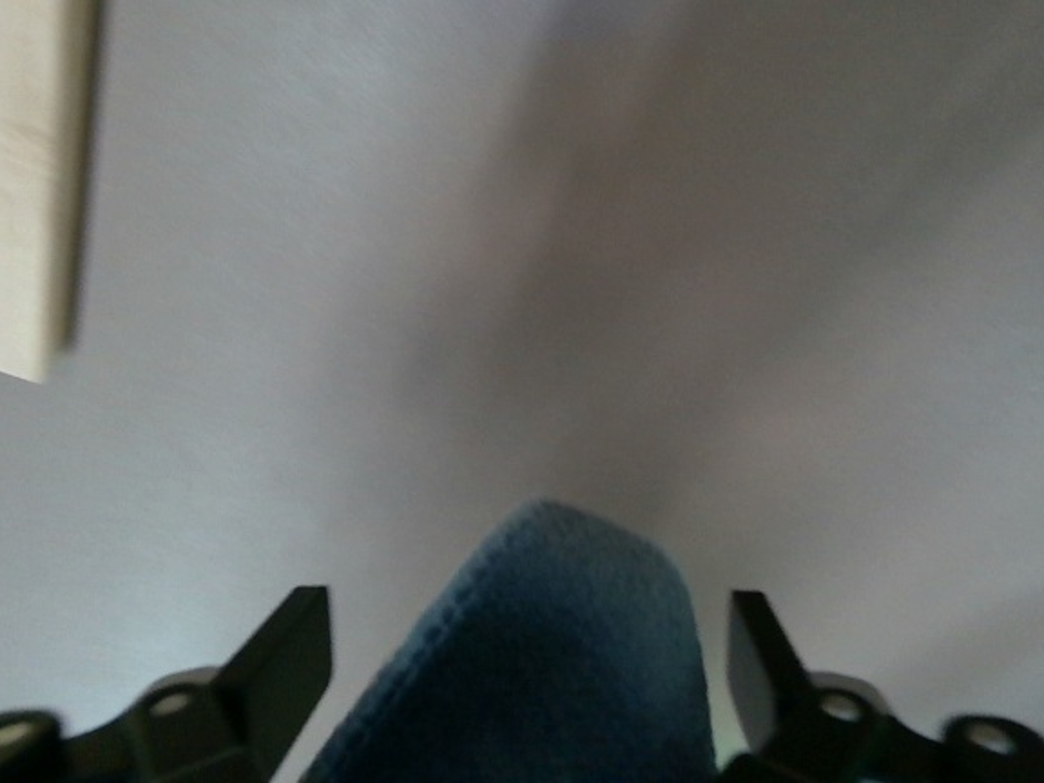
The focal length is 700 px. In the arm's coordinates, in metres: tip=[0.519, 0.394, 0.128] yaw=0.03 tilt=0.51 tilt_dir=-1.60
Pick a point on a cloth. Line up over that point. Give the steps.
Cloth: pixel (551, 669)
Spot straight below the gripper: (536, 606)
Error right in the image ≈ 0.005 m
Error up in the image ≈ -0.001 m
Image right, in the arm's axes = (cos(yaw), sin(yaw)) = (cos(0.03), sin(0.03)) = (1.000, 0.030)
Image up, in the arm's axes = (-sin(yaw), cos(yaw)) = (-0.030, 1.000)
Move = error right · image right + error up · image up = 0.005 · (1.000, 0.030) + (-0.001) · (-0.030, 1.000) = (0.005, -0.001) m
New position = tip + move = (0.519, 0.394) + (0.005, -0.001) = (0.524, 0.393) m
Length of the move = √(0.005² + (-0.001)²) = 0.005 m
Already lined up (within 0.02 m)? 0.005 < 0.02, so yes
